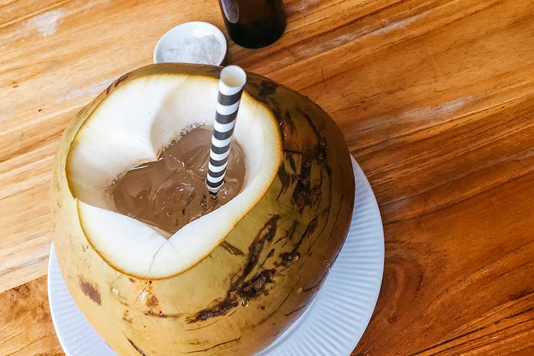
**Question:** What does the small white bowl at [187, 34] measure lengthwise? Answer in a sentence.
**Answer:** That's around 5.2 centimetres.

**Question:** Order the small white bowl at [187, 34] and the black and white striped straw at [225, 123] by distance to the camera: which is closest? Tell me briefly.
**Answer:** Should be the black and white striped straw.

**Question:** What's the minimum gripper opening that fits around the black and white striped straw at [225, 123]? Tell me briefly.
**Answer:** The black and white striped straw at [225, 123]: about 0.9 centimetres.

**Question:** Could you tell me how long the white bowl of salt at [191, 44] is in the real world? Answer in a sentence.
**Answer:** I'd say 5.2 centimetres.

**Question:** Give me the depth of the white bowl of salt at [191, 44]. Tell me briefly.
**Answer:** Around 55.2 centimetres.

